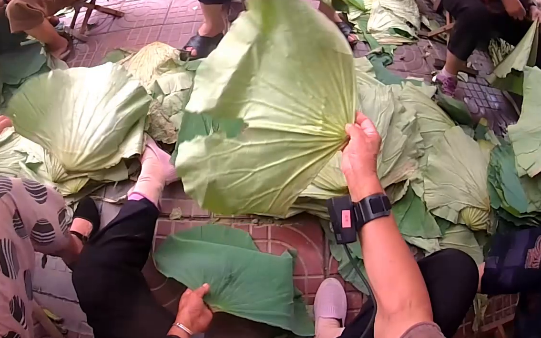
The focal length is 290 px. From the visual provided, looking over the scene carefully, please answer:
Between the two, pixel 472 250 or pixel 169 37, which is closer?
pixel 472 250

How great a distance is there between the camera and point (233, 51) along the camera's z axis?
1.736ft

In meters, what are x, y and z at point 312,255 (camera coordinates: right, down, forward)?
(0.114, 0.227, 0.748)

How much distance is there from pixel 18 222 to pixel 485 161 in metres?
1.322

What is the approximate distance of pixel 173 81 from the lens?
2.928ft

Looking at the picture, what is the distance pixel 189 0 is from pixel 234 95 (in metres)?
1.089

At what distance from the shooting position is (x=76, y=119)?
74.9 centimetres

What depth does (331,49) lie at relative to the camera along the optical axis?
472mm

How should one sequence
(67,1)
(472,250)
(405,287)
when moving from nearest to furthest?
1. (405,287)
2. (472,250)
3. (67,1)

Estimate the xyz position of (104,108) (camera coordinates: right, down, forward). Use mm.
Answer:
(-481, -180, 744)

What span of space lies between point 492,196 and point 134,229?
1.026 metres

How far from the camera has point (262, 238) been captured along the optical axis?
0.759 m

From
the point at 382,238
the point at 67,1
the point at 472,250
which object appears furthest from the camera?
the point at 67,1

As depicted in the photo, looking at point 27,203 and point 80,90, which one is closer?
point 27,203

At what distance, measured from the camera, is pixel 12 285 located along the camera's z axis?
336 millimetres

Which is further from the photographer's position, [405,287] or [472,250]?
[472,250]

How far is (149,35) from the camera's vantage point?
1.127m

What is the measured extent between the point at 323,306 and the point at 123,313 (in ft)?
1.439

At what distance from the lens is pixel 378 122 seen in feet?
2.498

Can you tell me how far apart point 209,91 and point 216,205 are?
0.219 metres

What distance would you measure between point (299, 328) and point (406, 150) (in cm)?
54.2

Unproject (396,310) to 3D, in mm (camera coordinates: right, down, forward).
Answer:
(174, 185, 330)

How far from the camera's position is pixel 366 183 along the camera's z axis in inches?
16.70
